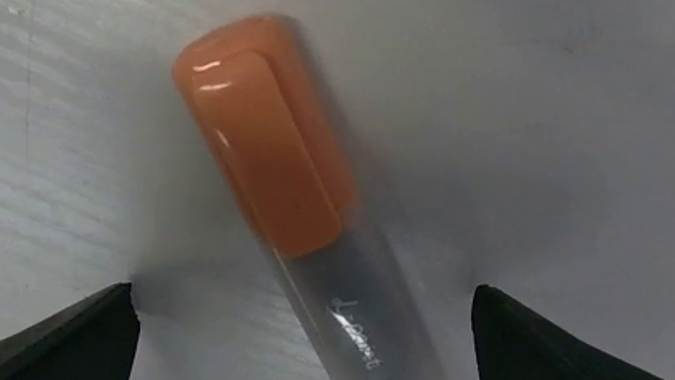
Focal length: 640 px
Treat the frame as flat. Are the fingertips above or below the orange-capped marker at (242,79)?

Below.

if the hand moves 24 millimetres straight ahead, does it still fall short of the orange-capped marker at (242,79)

No.

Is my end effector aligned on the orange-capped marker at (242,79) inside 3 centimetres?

No.

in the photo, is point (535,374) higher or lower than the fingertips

Lower.

